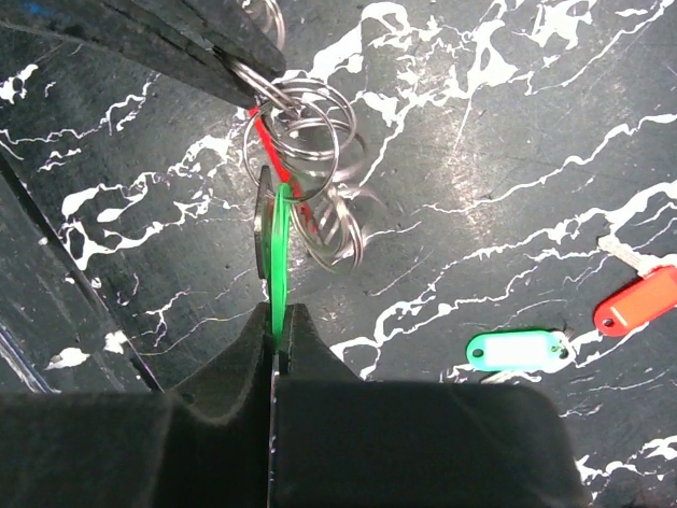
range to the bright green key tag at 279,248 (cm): 10
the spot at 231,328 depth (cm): 27
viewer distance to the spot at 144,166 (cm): 24
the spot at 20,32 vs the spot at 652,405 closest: spot at 20,32
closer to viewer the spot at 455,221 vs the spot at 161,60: spot at 161,60
